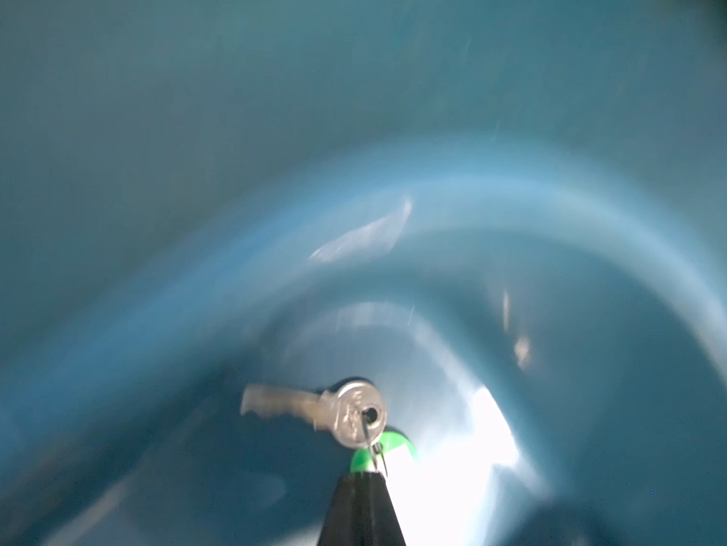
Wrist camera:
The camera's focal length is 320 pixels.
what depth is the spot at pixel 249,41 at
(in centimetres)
9.1 cm
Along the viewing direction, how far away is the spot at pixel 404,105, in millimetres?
99 mm
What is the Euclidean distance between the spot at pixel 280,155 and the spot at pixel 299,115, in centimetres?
1.2 cm
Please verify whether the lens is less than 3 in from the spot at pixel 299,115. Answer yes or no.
No
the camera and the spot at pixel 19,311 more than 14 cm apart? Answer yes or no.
No
